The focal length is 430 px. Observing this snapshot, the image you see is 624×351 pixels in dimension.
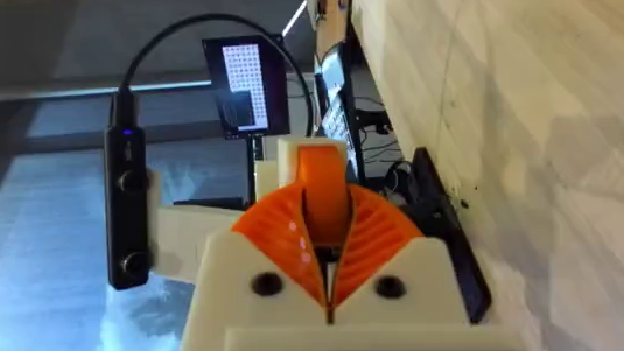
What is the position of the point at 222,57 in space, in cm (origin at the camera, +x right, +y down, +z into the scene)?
(-40.7, -53.7, 194.0)

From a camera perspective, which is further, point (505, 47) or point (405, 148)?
point (405, 148)

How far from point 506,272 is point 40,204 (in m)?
3.013

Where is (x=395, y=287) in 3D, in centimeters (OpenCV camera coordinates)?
(2.7, 3.6, 13.8)

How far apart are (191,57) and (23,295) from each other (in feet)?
6.206

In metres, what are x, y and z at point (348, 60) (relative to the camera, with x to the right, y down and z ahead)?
(0.071, -0.226, 0.830)

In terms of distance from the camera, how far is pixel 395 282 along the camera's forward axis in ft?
0.452

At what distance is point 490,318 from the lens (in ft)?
1.258

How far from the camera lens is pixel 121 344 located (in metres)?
2.257

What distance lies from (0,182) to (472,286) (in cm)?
322.3

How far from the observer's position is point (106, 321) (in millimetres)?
2317

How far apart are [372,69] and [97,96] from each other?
3.159 metres

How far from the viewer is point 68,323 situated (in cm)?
229.2

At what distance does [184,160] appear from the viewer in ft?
10.469

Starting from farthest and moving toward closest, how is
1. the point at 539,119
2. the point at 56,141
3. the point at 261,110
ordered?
the point at 56,141, the point at 261,110, the point at 539,119

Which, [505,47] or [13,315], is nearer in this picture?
[505,47]

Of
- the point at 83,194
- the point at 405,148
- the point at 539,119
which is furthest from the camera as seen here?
the point at 83,194

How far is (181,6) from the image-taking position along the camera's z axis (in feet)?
9.780

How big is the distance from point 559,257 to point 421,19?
1.003 ft

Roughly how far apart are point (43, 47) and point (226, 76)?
1.863m

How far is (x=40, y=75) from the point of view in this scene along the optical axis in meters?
3.160

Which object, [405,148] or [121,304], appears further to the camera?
[121,304]

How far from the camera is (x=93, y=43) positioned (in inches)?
120.93
